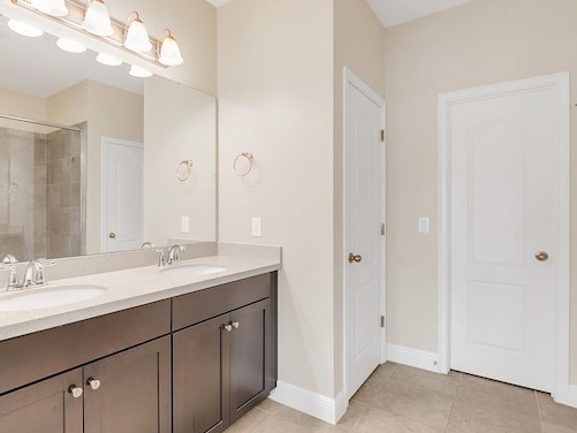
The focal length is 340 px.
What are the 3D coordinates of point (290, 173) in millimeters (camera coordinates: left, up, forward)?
(-6, 273, 2149)

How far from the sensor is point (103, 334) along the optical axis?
120 cm

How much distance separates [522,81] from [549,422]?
215 centimetres

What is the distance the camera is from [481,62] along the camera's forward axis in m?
2.60

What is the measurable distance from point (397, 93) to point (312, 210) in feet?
4.77

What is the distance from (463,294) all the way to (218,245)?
6.21 ft

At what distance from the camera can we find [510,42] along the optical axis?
2.51 meters

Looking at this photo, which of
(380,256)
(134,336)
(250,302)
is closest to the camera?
(134,336)

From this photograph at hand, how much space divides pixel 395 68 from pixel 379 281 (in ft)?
5.75

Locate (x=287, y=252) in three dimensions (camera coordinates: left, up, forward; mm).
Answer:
(17, -234, 2185)

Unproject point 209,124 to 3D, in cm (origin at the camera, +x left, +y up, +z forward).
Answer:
(59, 67, 242)

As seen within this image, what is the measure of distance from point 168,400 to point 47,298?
2.28ft

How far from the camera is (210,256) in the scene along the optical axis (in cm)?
239

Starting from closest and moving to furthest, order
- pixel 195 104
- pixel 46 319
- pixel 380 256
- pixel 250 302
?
1. pixel 46 319
2. pixel 250 302
3. pixel 195 104
4. pixel 380 256

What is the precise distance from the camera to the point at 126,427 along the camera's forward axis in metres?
1.29

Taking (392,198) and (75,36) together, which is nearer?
(75,36)

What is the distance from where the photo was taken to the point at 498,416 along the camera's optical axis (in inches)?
85.6

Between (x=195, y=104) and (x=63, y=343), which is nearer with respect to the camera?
(x=63, y=343)

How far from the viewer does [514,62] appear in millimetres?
2500

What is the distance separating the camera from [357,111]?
2.38 meters

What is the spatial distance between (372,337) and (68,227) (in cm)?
222

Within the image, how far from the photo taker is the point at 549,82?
2.39m
